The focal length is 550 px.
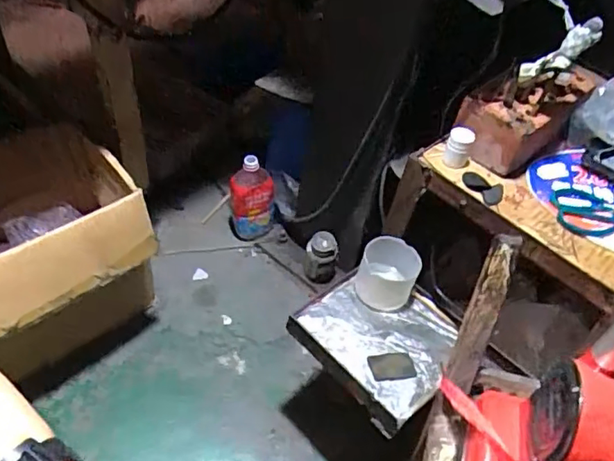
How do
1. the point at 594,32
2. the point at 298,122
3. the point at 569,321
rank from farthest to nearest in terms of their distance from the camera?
the point at 298,122 > the point at 569,321 > the point at 594,32

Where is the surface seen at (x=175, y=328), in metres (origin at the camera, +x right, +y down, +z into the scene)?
(-0.260, 0.194, 1.092)

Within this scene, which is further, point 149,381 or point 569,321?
point 149,381

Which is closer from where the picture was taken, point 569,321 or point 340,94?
point 569,321

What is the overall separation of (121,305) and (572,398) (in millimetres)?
817

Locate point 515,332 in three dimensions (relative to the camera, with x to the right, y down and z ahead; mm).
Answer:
(349, 171, 926)

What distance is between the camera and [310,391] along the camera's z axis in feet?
3.317

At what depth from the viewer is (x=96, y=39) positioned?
0.974 m

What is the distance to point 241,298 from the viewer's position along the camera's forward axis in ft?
3.708

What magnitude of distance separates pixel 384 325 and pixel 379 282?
6.9cm

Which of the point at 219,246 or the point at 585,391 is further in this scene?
the point at 219,246

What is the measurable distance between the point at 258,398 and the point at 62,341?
375 millimetres

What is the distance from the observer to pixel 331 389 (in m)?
0.997

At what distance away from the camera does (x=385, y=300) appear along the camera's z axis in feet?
2.835

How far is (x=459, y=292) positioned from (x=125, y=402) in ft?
2.214

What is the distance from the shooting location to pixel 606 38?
4.879ft

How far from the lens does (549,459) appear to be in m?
0.565

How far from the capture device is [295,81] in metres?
1.037

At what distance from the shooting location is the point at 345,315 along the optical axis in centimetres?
84.0

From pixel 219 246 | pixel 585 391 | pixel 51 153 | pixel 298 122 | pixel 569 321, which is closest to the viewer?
pixel 585 391

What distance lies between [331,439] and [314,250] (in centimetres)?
35.4

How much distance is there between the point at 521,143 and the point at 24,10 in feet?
5.244

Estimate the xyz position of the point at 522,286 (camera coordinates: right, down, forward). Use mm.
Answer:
(438, 114, 1126)
